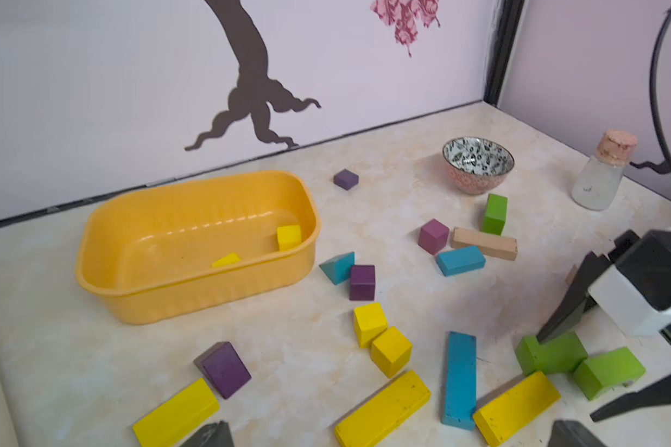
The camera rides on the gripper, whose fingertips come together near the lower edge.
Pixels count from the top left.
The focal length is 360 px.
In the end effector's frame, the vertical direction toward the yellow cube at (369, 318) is down.
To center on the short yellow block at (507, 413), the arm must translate right.
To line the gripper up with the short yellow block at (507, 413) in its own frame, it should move 10.9 centimetres right and 19.3 centimetres down.
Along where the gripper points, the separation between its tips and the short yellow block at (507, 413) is 16.4 centimetres.
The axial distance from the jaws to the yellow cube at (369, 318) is 24.5 centimetres.
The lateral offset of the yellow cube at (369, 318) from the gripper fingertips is 1.8 centimetres left.
